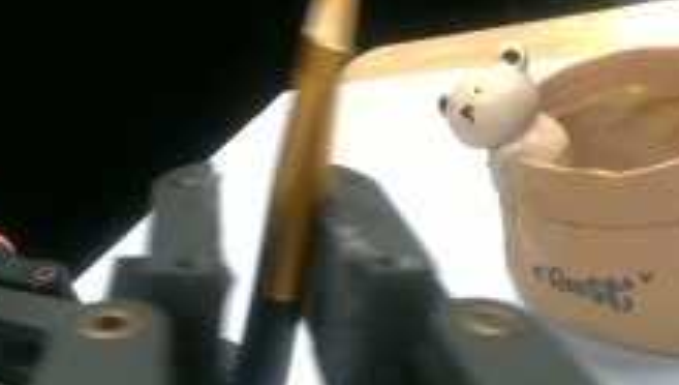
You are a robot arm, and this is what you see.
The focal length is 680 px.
The actual distance between the small white bear seen at (500,104) and the point at (209,107) is close to 116.4 centimetres.
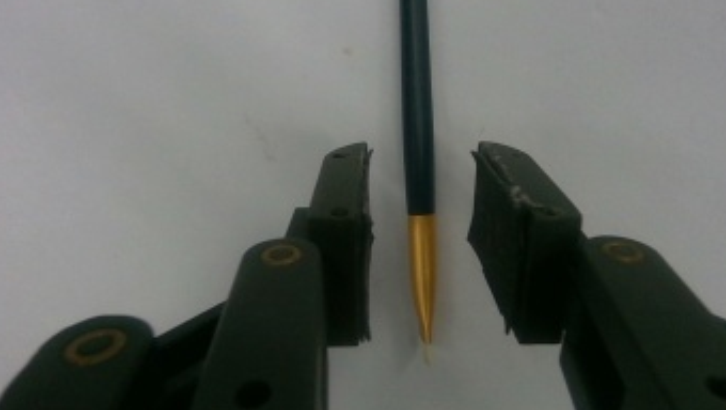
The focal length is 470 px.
The actual distance between the dark green brush seen at (417,101) and the white counter seen at (109,69) is close to 8.4 centimetres.
